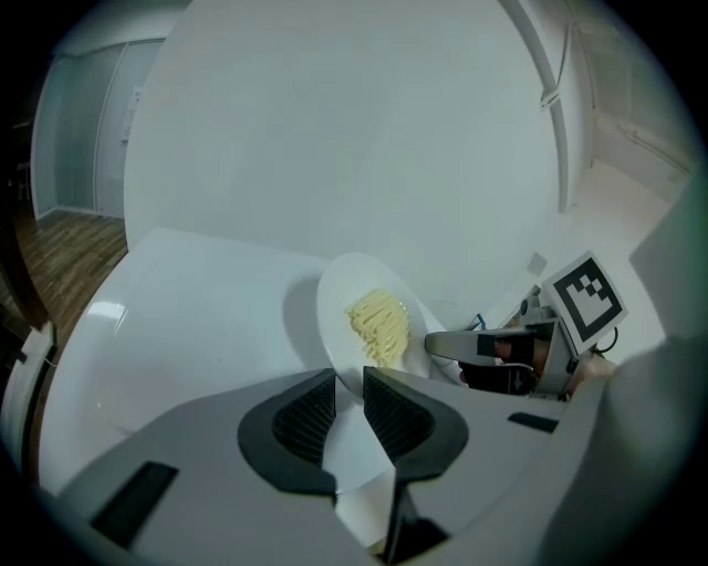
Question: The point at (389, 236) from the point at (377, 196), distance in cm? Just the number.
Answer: 8.3

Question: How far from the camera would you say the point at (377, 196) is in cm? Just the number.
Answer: 25.9

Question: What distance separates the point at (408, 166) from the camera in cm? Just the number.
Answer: 24.1

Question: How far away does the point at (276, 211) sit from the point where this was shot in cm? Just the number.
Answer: 22.0

